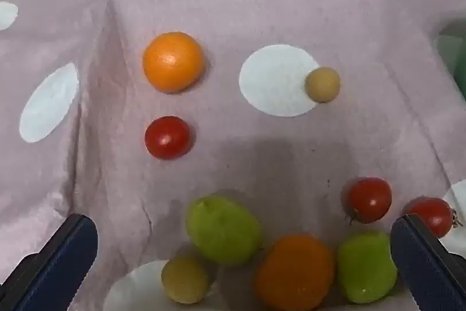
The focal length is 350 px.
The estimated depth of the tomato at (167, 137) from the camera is 9 in.
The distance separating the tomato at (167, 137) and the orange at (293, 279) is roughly 5 in.
